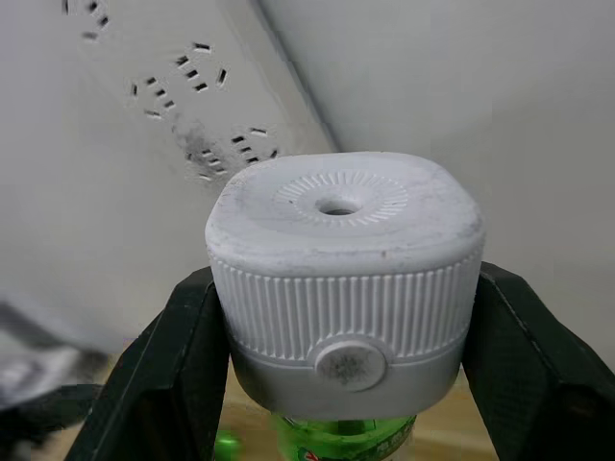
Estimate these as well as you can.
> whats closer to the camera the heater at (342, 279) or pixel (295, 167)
the heater at (342, 279)
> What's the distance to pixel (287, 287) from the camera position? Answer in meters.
~0.064 m
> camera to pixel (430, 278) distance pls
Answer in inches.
~2.5 in
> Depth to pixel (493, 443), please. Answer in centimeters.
~7.4 cm
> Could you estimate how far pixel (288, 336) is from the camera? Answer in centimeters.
~6.9 cm
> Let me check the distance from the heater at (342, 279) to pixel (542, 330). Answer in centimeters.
~3.6 cm
